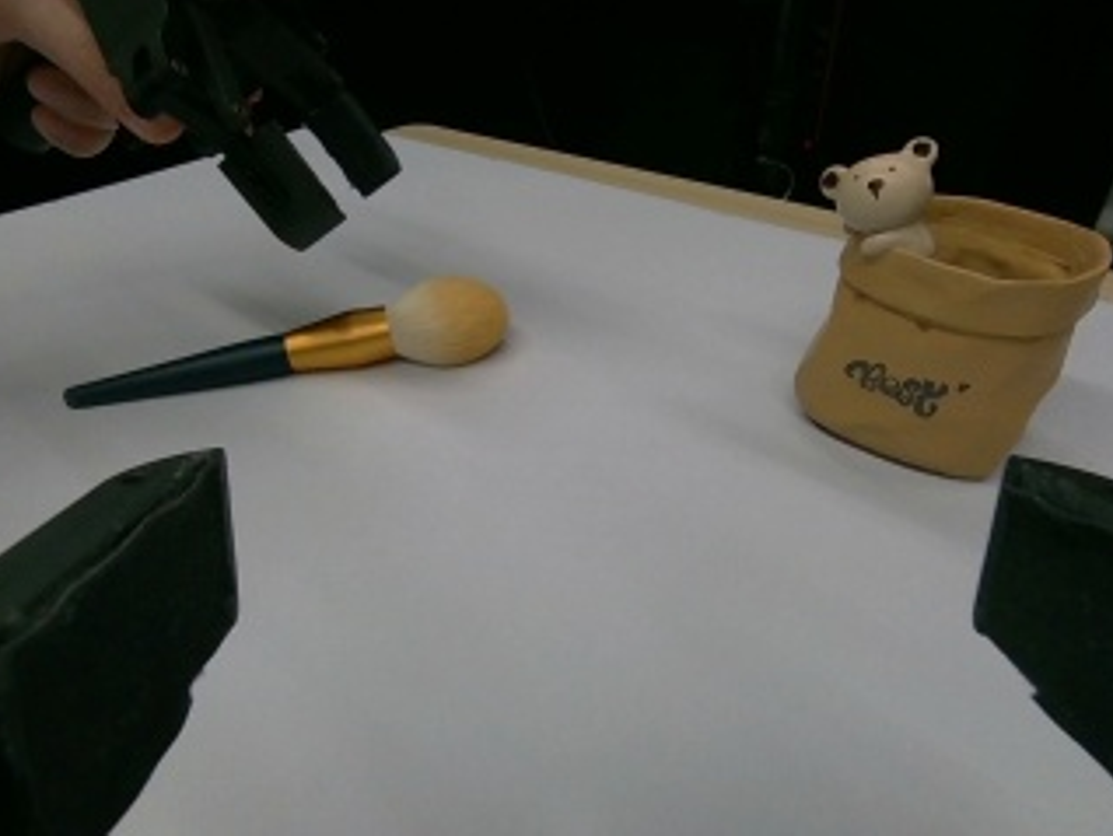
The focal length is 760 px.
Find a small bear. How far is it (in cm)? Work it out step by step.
Position in the image: (880, 190)
Edge pixels: (878, 155), (878, 253)
Size in the image = 253 - 155 = 98 px
Physical size ≈ 3.0 cm
Depth = focal length * physical size / size in the image = 760 * 3.0 / 98 = 23.3 cm
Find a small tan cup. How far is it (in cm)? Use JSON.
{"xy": [929, 372], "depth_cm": 24.5}
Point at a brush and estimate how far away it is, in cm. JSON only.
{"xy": [442, 323], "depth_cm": 32.3}
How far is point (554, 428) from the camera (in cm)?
29.8
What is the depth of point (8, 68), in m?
0.285
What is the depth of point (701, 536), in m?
0.246
